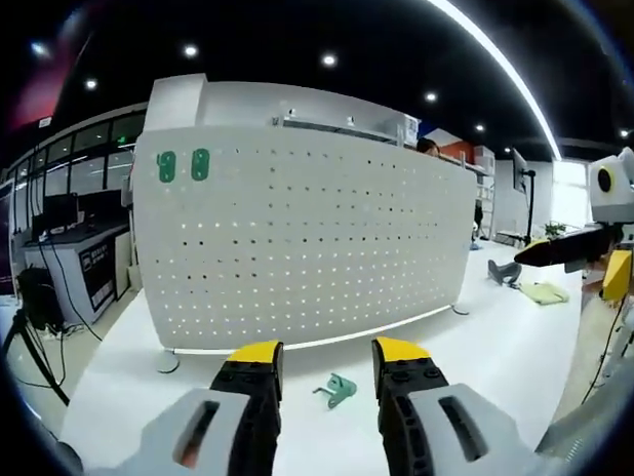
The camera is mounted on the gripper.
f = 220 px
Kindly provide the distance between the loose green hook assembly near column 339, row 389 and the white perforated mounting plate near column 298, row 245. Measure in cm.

22.7

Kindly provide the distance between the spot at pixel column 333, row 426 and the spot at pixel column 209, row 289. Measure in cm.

26.2

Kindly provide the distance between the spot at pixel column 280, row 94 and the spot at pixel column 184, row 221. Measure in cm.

286.7

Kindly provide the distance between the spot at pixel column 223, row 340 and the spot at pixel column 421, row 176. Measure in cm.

46.8

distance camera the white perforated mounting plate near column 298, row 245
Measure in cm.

32.5

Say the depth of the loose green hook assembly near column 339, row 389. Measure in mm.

260

